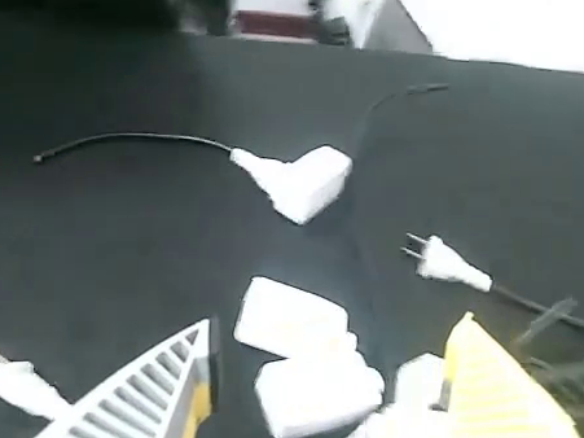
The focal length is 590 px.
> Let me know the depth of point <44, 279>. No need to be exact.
28 centimetres
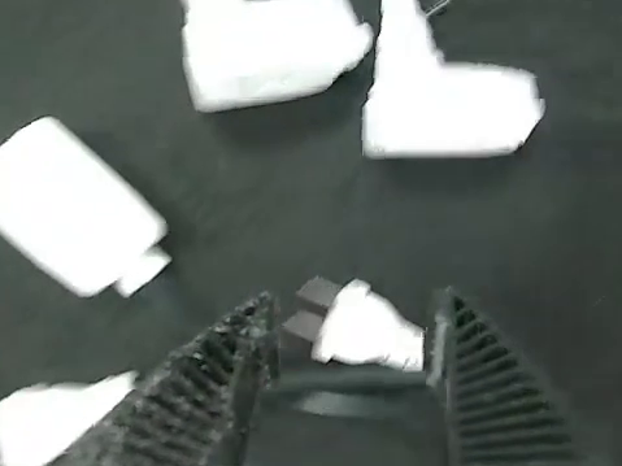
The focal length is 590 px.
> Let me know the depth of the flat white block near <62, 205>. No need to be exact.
18 centimetres
